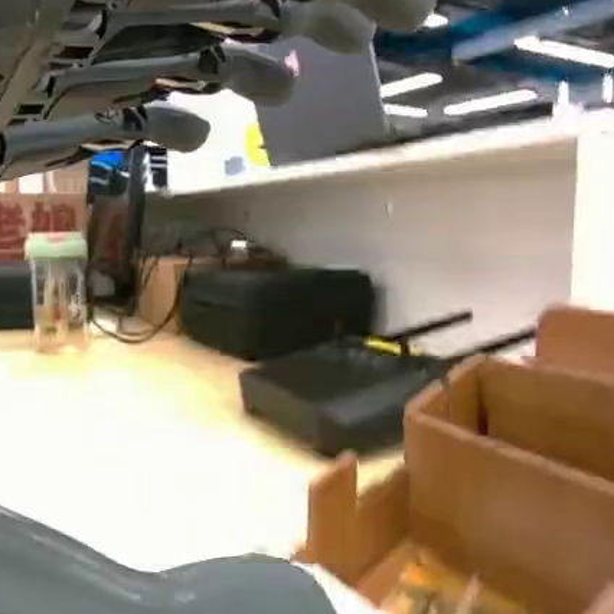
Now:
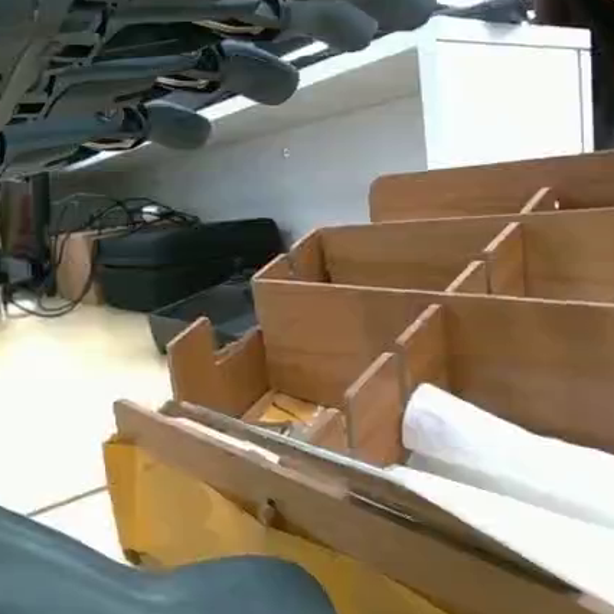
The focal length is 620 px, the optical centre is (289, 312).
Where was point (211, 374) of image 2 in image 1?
[349, 519]
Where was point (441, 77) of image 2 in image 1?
[599, 169]
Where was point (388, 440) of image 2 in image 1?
out of view
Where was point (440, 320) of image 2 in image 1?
out of view
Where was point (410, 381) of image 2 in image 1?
out of view
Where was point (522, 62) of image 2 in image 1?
out of view
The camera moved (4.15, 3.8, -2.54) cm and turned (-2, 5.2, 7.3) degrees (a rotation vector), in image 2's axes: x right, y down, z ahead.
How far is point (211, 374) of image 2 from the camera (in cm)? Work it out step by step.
Match in image 1: (349, 519)
Lens distortion: small
Corrected for the turn = (349, 519) rotated by (2, -5.2, -7.3) degrees = (316, 488)
Shift in y = 488 - 374 = 114 px
Pixels from centre = 488 - 312 = 176 px
Depth = (focal length * move down - pixels from centre * move ahead) / shift = (620 * 3.8 - 176 * (-2.54)) / 114 = (2356 - (-447.04)) / 114 = 2803.04 / 114 = 24.6 cm
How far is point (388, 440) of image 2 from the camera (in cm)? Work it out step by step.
Match in image 1: out of view, so can't triangulate
Estimated depth ~ 17.4 cm
